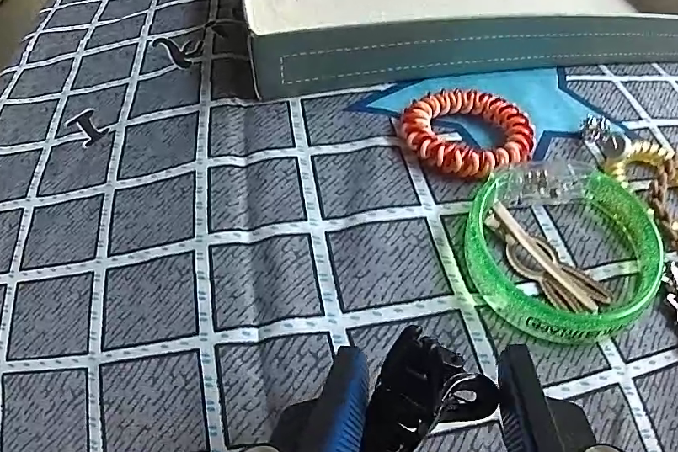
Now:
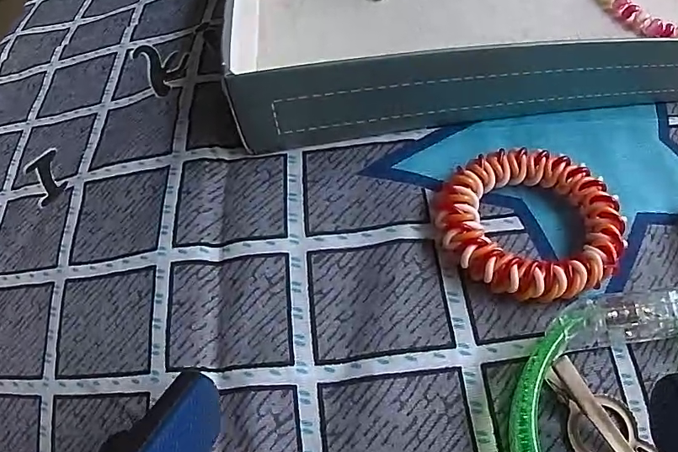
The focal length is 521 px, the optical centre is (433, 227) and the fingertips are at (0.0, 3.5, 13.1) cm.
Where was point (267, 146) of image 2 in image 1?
[274, 95]
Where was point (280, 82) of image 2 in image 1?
[289, 41]
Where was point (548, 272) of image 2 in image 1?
[481, 155]
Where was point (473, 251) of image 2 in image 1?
[428, 144]
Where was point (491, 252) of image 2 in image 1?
[441, 143]
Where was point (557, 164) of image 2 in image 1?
[482, 97]
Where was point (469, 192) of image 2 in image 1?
[423, 112]
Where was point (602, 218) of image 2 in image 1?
[516, 126]
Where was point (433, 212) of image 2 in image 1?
[397, 129]
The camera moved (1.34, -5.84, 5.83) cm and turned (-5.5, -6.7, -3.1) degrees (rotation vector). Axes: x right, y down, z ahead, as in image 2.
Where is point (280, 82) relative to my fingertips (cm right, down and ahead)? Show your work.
Match in image 1: (289, 41)
Lens distortion: too large to triangulate
Depth ≈ 14.4 cm
Right of the camera ≈ -4.5 cm
Down from the camera ≈ -4.3 cm
Offset = (right, down, depth) - fingertips = (-4.5, -4.3, 14.4) - (0.0, 3.5, 13.1) = (-4.5, -7.8, 1.3) cm
Is that point where the fingertips would close? no
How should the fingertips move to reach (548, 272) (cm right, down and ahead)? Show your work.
Match in image 1: (481, 155)
Lens distortion: small
With the camera's turn undone = (481, 155) rotated by (5.5, 6.7, 3.1) degrees = (550, 106)
Disparity in y = 106 - 272 = -166 px
Pixels from centre = 106 - 227 = -121 px
Depth = (focal length · move down - pixels from centre · move ahead) / disparity = (521 · (-5.84) - (-121) · 5.83) / (-166) = (-3042.64 - (-705.43)) / (-166) = -2337.21 / (-166) = 14.1 cm
Right of the camera = (x - centre x) · depth / focal length = (548 - 433) · 14.1 / 521 = 3.1 cm
Down from the camera = (y - centre y) · depth / focal length = (272 - 227) · 14.1 / 521 = 1.2 cm
Offset = (right, down, depth) - fingertips = (3.1, 1.2, 14.1) - (0.0, 3.5, 13.1) = (3.1, -2.3, 1.0) cm
Is that point where the fingertips would close? no
